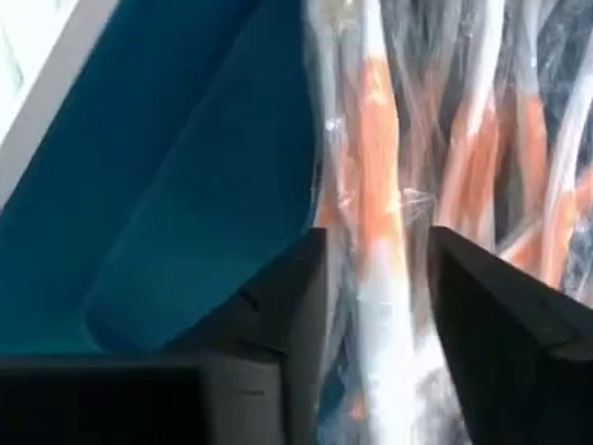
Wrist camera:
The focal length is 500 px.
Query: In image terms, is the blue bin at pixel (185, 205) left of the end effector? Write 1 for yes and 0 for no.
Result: 1
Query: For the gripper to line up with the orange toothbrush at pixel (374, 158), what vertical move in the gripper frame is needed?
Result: up: 0.6 inches
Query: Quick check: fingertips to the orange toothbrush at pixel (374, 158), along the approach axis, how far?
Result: around 0.9 inches
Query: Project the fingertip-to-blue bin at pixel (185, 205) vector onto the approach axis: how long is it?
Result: around 2.5 inches
